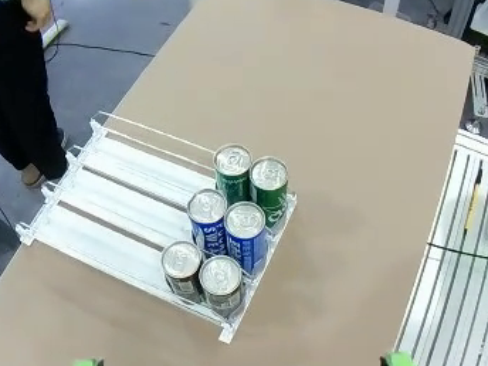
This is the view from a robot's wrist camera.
the blue can seen at (247, 234) width estimate: 2.0 inches
width (the black-and-green can seen at (268, 170)): 1.8 inches
measured depth of the blue can seen at (247, 234): 24.6 inches
the black-and-green can seen at (268, 170) camera range: 26.3 inches
